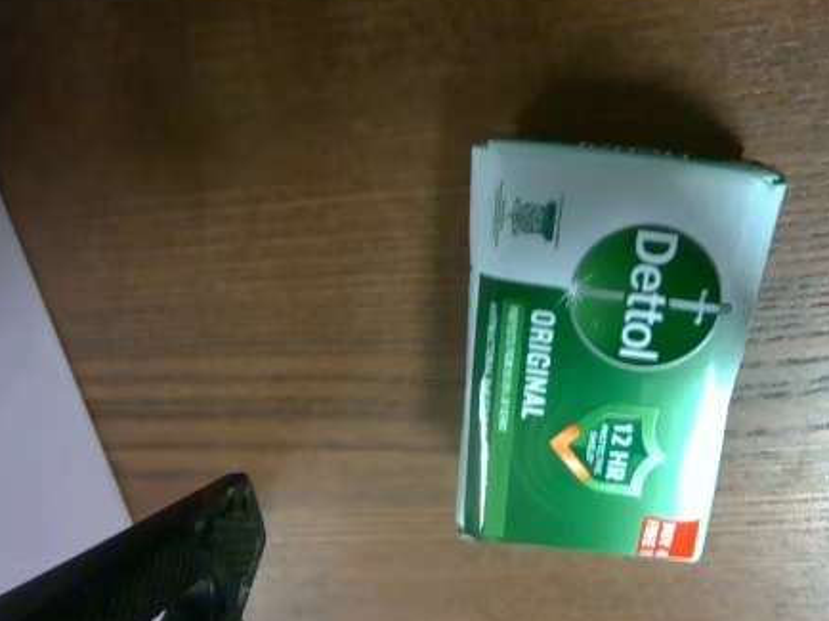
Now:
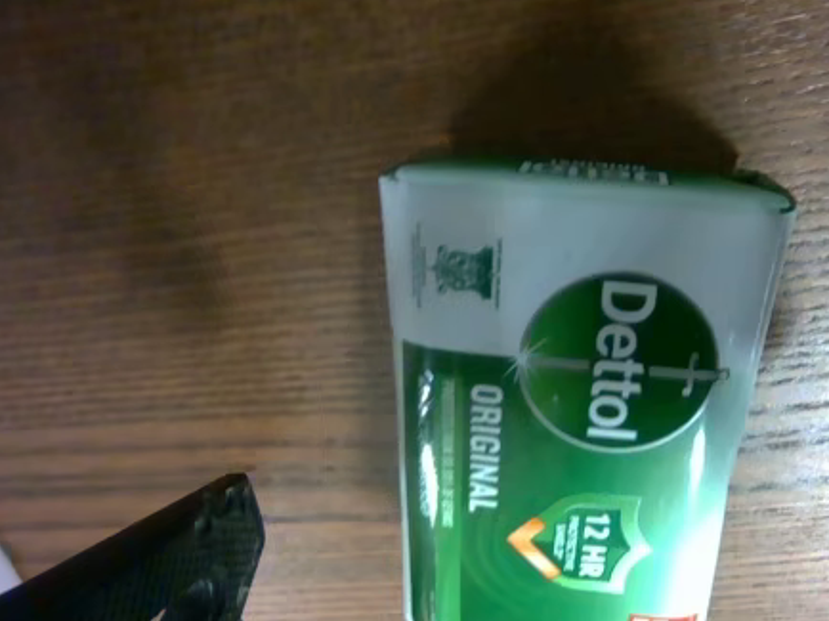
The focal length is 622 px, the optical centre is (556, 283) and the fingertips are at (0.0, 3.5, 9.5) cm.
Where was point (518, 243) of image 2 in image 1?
[576, 199]
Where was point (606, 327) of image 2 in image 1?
[638, 266]
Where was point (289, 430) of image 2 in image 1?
[364, 368]
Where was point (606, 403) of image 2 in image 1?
[635, 328]
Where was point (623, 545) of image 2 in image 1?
[642, 452]
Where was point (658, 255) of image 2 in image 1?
[680, 212]
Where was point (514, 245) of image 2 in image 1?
[573, 200]
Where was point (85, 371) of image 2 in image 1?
[202, 310]
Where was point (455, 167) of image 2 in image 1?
[531, 141]
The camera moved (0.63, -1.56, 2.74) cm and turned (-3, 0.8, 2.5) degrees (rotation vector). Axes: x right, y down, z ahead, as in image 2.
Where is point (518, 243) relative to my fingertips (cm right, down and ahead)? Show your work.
Same point in image 1: (576, 199)
Lens distortion: small
Corrected for the turn = (576, 199) rotated by (3, -0.8, -2.5) degrees = (563, 165)
Parallax in y = 165 - 243 = -78 px
Pixels from centre = 165 - 283 = -118 px
Depth = (focal length · move down - pixels from centre · move ahead) / parallax = (622 · (-1.56) - (-118) · 2.74) / (-78) = (-970.32 - (-323.32)) / (-78) = -647 / (-78) = 8.3 cm
Right of the camera = (x - centre x) · depth / focal length = (518 - 556) · 8.3 / 622 = -0.5 cm
Down from the camera = (y - centre y) · depth / focal length = (243 - 283) · 8.3 / 622 = -0.5 cm
From the fingertips = (right, down, depth) - fingertips = (-0.5, -0.5, 8.3) - (0.0, 3.5, 9.5) = (-0.5, -4.0, -1.2) cm
Between the fingers? no
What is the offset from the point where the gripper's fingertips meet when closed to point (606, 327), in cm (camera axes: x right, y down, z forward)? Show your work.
Same point in image 1: (638, 266)
Lens distortion: small
Corrected for the turn = (638, 266) rotated by (3, -0.8, -2.5) degrees = (628, 230)
Parallax in y = 230 - 327 = -97 px
Pixels from centre = 230 - 283 = -53 px
Depth = (focal length · move down - pixels from centre · move ahead) / parallax = (622 · (-1.56) - (-53) · 2.74) / (-97) = (-970.32 - (-145.22)) / (-97) = -825.1 / (-97) = 8.5 cm
Right of the camera = (x - centre x) · depth / focal length = (606 - 556) · 8.5 / 622 = 0.7 cm
Down from the camera = (y - centre y) · depth / focal length = (327 - 283) · 8.5 / 622 = 0.6 cm
From the fingertips = (right, down, depth) - fingertips = (0.7, 0.6, 8.5) - (0.0, 3.5, 9.5) = (0.7, -2.9, -1.0) cm
Between the fingers? no
